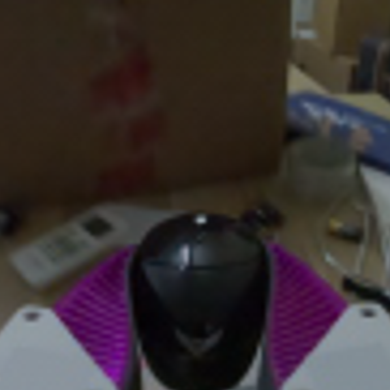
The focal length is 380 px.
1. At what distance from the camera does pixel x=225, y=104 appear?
Close to 451 mm.
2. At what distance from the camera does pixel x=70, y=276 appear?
Close to 377 mm.
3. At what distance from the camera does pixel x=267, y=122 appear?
Close to 485 mm.
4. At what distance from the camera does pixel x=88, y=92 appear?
Close to 395 mm.
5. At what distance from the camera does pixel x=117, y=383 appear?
Close to 83 mm.
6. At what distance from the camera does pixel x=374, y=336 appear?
Close to 95 mm.
